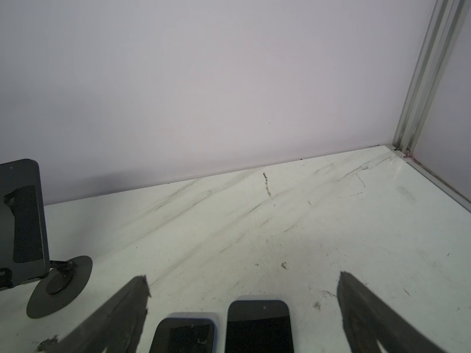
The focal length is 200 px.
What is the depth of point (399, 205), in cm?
31.6
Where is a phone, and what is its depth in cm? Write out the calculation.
Location: (259, 329)
Opposite edges: (227, 326), (290, 326)
Size in pixels = 290 - 227 = 63 px
Actual size ≈ 6.8 cm
Depth = focal length × actual size / size in pixels = 200 × 6.8 / 63 = 21.6 cm
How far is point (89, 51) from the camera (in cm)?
33.9
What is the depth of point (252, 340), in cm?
20.6
